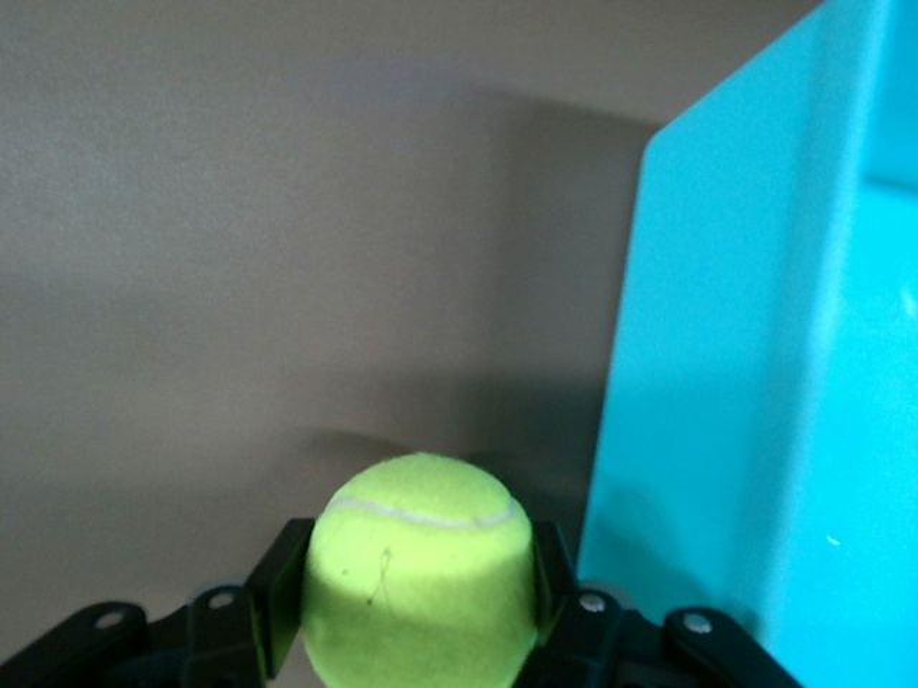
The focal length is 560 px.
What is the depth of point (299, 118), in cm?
16.9
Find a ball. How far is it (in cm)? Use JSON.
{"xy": [419, 571], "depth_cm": 12.1}
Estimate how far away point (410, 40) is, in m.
0.173
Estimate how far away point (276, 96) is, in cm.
16.7
